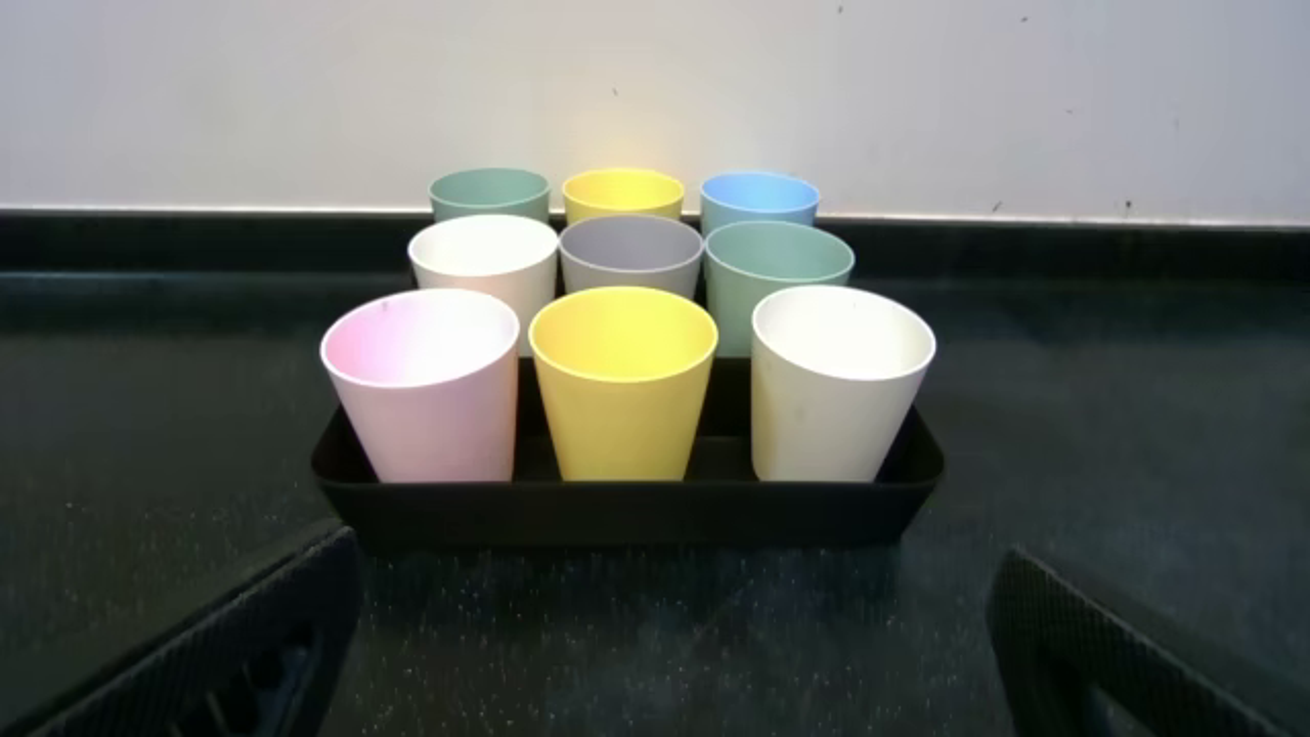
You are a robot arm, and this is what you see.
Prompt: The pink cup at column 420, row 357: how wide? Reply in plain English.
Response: The span of the pink cup at column 420, row 357 from edge to edge is 6.6 centimetres.

